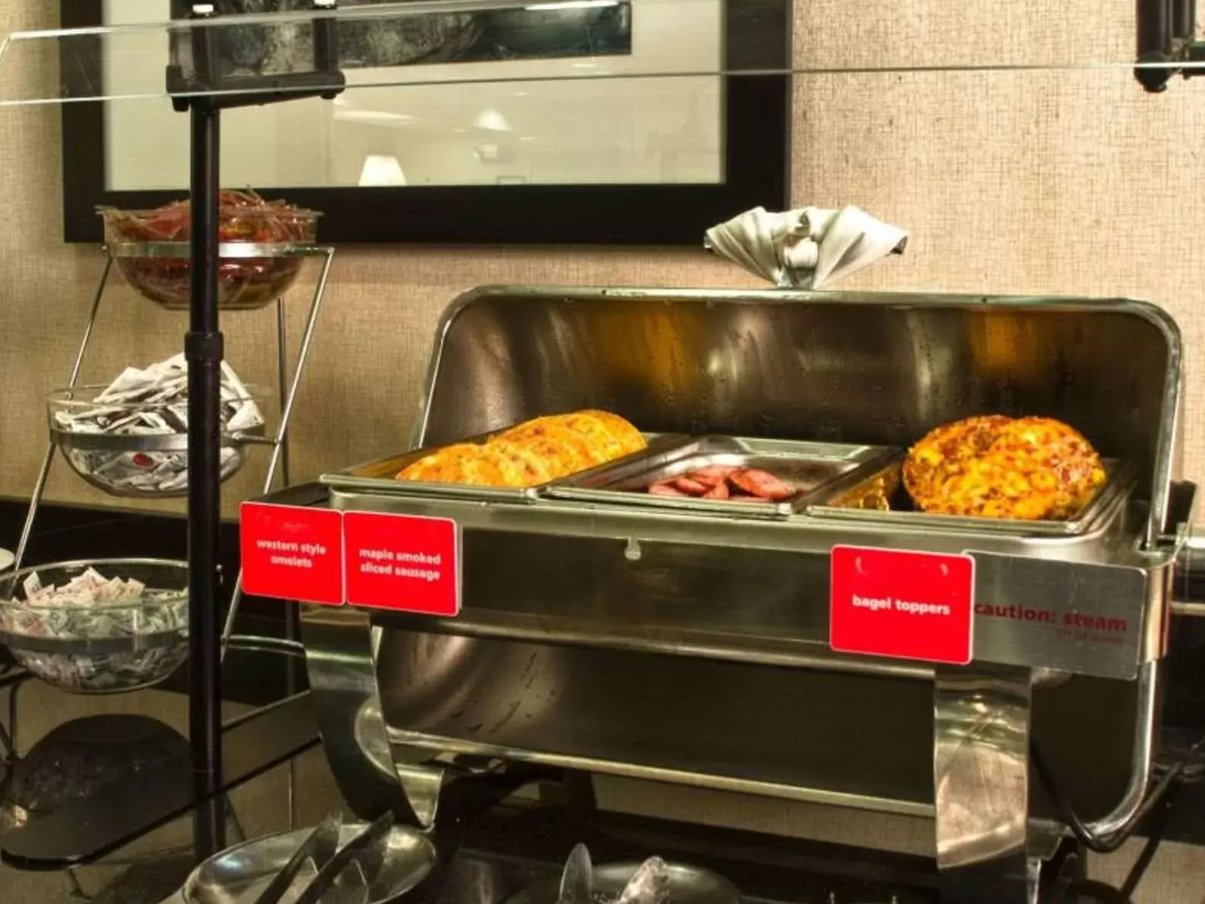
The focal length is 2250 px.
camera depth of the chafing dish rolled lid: 1.7 m
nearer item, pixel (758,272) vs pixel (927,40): Pixel (927,40)
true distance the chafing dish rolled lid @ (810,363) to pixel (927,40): 0.4 m
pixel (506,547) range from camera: 1.4 m
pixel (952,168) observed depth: 1.8 m
